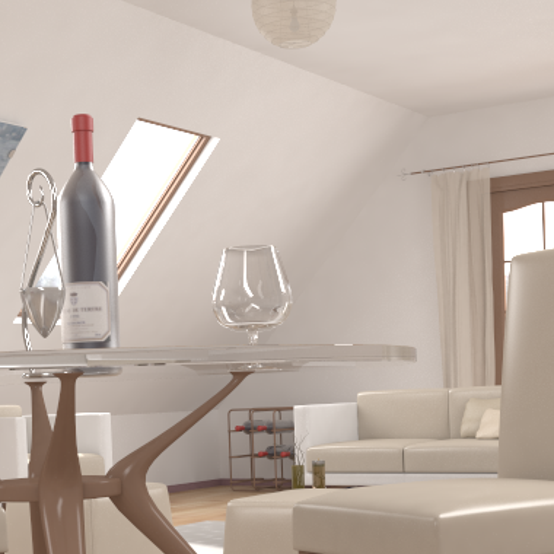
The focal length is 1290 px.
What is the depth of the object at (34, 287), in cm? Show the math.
Edges: (42, 169), (41, 337)
Real size ≈ 27.8 cm
Size in pixels = sqrt((42 - 41)^2 + (337 - 169)^2) = 168 px
Distance = focal length * real size / size in pixels = 1290 * 27.8 / 168 = 213.5 cm
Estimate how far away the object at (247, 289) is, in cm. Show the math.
Edges: (252, 245), (252, 344)
Real size ≈ 16.7 cm
Size in pixels = 344 - 245 = 99 px
Distance = focal length * real size / size in pixels = 1290 * 16.7 / 99 = 217.6 cm
